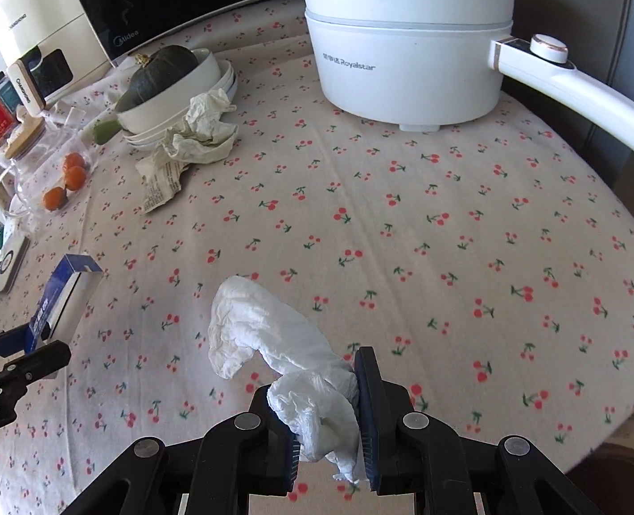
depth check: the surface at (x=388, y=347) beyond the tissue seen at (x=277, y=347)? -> Yes
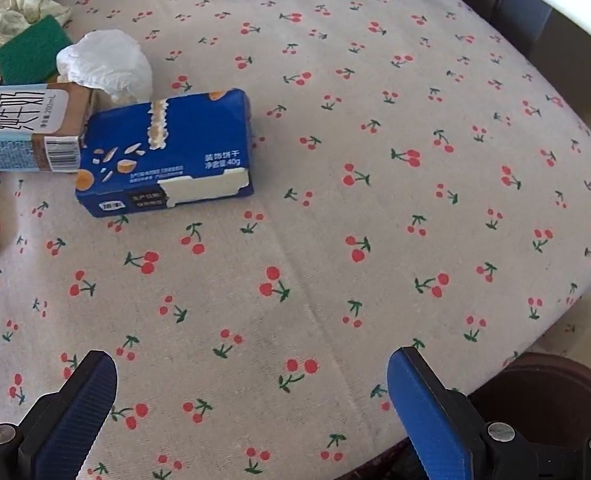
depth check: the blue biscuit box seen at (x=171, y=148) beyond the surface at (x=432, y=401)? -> Yes
